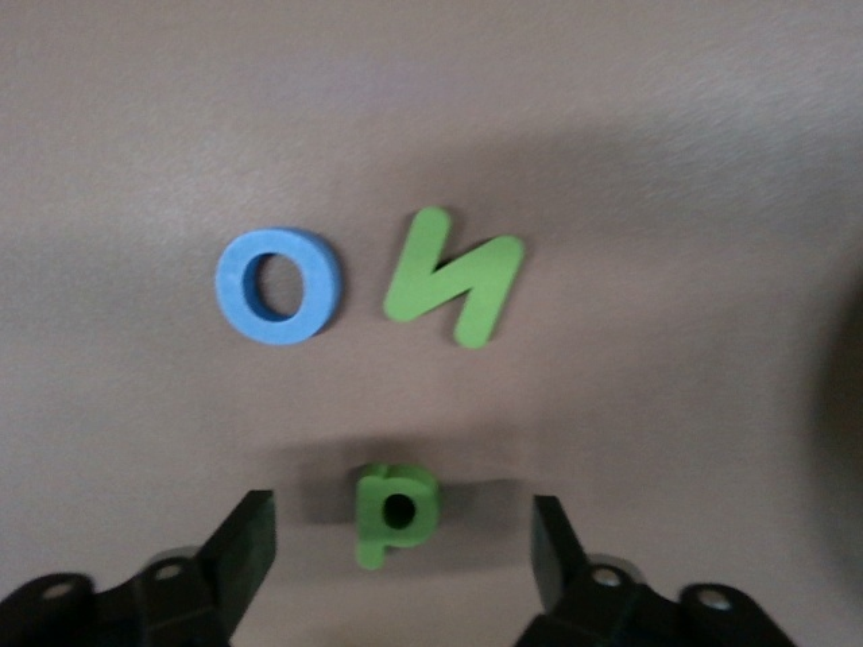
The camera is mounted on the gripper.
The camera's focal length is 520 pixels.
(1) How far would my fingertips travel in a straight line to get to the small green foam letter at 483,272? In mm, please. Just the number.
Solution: 85
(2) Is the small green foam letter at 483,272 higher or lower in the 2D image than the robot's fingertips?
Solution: higher
